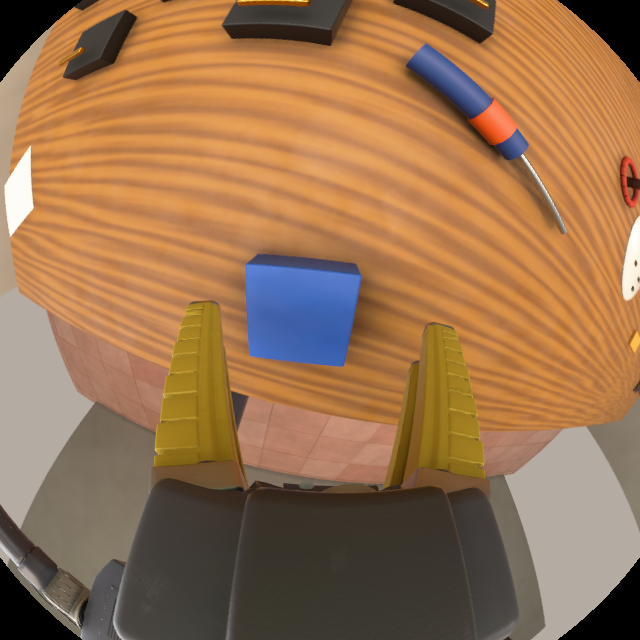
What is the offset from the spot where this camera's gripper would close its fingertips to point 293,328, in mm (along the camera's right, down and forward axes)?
(-24, -6, 55)

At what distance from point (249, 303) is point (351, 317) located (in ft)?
0.276

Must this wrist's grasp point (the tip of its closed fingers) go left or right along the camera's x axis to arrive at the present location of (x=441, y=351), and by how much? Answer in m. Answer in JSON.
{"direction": "right", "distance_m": 0.059}

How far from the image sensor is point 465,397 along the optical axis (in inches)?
3.13

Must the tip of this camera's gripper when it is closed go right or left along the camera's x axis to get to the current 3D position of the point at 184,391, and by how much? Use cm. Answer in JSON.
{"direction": "left", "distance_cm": 4.7}

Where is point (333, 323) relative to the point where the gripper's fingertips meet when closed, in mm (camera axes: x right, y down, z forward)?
(10, -10, 51)

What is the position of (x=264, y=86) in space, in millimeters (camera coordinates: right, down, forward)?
(-47, -196, 130)

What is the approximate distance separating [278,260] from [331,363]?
0.103 meters

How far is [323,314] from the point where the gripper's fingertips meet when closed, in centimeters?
5.1

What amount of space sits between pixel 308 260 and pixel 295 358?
0.289ft

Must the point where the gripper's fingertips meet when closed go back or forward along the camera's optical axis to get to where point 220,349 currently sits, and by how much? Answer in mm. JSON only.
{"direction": "back", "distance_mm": 52}

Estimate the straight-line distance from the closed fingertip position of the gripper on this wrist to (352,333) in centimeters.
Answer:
10.2

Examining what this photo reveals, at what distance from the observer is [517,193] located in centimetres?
15.9

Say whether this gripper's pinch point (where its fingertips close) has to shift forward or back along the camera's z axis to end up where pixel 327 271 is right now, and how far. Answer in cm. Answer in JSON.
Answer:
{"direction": "forward", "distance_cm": 3.1}

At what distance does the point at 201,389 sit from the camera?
7.3cm

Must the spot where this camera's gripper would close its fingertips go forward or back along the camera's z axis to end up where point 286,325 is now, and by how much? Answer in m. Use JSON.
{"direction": "forward", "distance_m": 0.054}

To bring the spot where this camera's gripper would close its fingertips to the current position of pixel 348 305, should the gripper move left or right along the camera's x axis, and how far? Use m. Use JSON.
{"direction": "right", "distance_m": 0.021}

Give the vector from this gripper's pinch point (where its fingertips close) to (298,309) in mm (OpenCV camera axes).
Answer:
(-19, -22, 46)

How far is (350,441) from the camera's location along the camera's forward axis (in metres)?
1.567

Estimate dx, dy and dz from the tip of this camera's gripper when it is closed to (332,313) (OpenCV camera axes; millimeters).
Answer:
(9, -18, 47)
